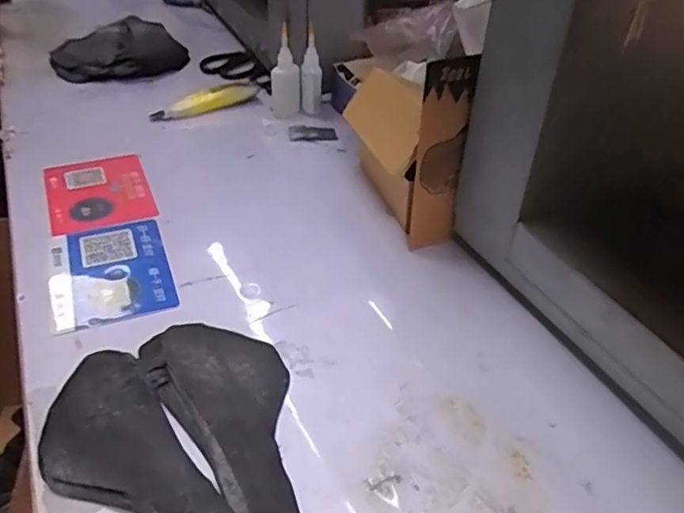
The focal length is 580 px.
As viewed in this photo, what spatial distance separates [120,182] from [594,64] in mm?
589

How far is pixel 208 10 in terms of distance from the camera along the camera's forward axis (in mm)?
1388

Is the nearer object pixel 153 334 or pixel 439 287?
pixel 153 334

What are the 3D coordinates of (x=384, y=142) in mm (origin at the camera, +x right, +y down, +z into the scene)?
(56, -151, 768)

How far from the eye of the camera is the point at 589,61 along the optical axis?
0.475 metres

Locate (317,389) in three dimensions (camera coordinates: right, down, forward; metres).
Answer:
(-0.022, 0.118, 0.515)

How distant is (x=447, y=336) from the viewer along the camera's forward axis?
568 millimetres

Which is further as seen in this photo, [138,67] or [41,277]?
[138,67]

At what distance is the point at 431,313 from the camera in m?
0.593

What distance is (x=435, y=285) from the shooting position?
63.2cm

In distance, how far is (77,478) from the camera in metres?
0.434

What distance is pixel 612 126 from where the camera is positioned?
50.1cm

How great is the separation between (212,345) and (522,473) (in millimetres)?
288

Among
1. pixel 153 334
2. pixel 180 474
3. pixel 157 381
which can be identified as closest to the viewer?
pixel 180 474

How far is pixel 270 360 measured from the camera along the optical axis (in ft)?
1.760

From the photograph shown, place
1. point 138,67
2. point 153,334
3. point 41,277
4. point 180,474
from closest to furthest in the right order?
point 180,474
point 153,334
point 41,277
point 138,67

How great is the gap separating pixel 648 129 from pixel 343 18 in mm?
529

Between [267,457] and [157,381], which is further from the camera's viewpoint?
[157,381]

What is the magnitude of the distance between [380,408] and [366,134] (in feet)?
1.301

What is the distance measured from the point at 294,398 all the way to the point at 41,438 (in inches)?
8.01

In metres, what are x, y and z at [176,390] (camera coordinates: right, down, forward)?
(-0.143, 0.116, 0.503)

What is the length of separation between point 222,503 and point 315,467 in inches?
3.01

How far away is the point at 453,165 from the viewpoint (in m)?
0.631
